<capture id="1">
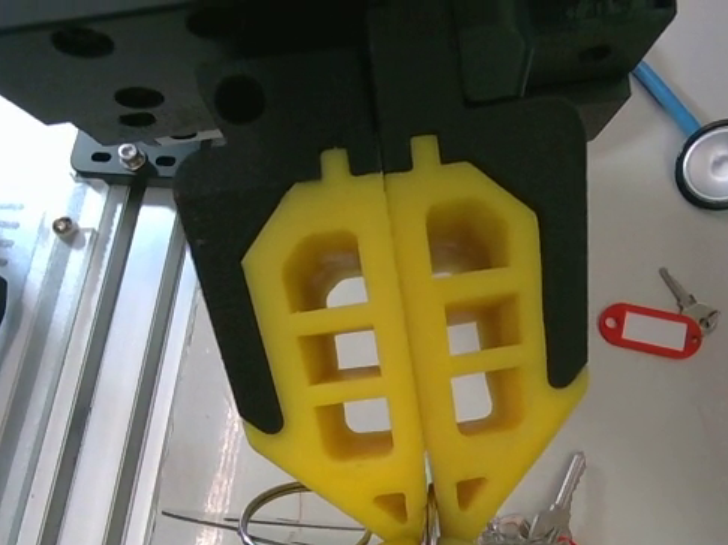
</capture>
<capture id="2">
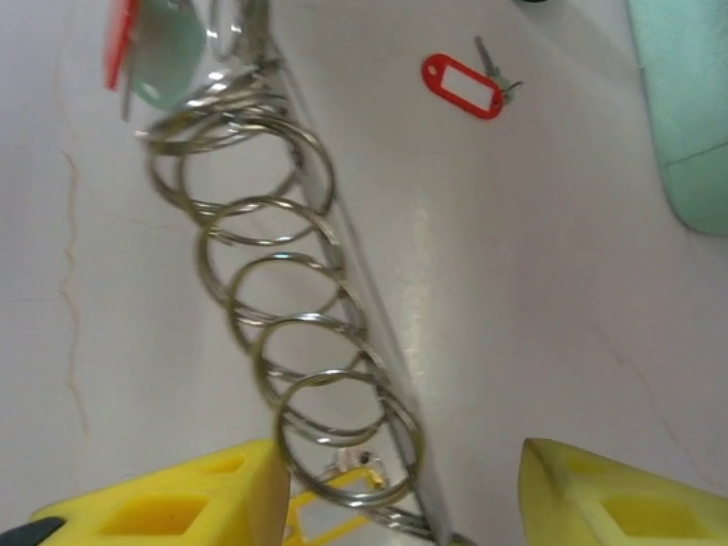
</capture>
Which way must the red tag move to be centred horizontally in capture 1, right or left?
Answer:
Left.
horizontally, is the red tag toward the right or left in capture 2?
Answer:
Left.
